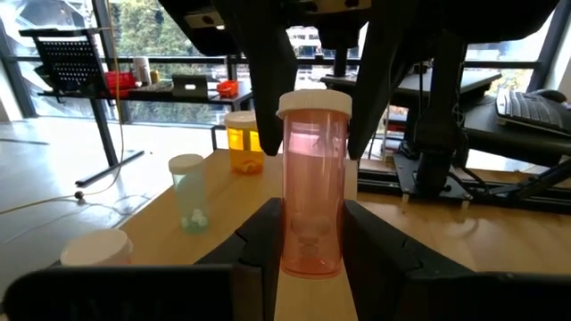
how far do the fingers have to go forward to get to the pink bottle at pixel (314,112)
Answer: 7 mm along the approach axis.
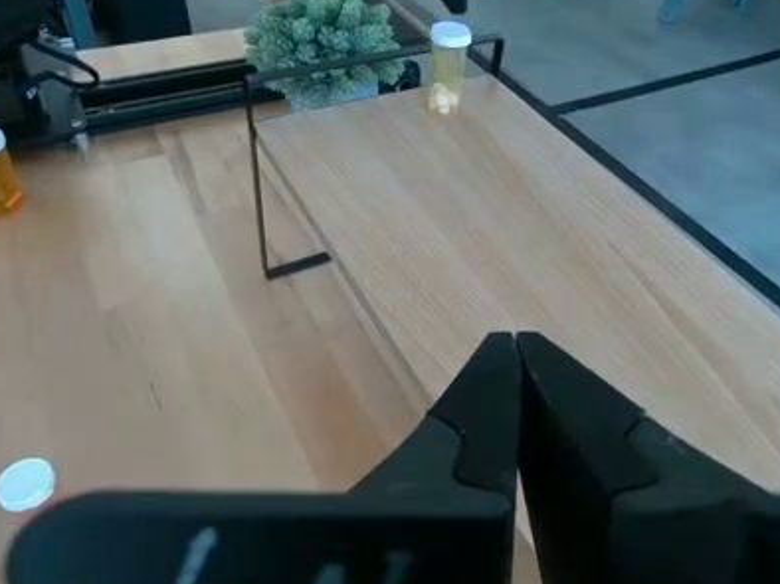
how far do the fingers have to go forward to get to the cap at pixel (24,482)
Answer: 173 mm along the approach axis.
